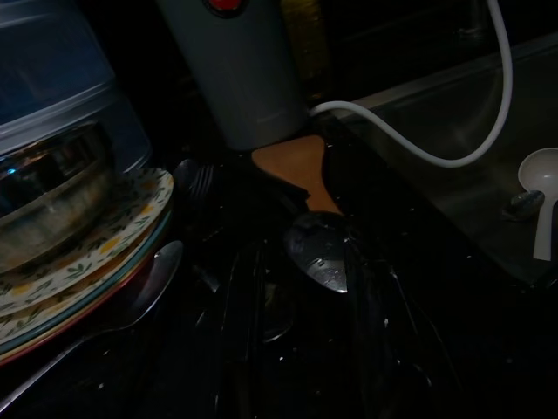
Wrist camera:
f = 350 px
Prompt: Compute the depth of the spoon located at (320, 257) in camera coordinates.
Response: about 20.2 centimetres

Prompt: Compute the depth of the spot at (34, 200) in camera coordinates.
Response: about 24.3 centimetres

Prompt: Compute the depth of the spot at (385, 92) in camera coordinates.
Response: about 49.4 centimetres

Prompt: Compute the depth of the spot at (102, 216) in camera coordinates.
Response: about 31.7 centimetres

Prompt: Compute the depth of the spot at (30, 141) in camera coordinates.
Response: about 34.2 centimetres

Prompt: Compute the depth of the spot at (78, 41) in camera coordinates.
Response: about 40.0 centimetres

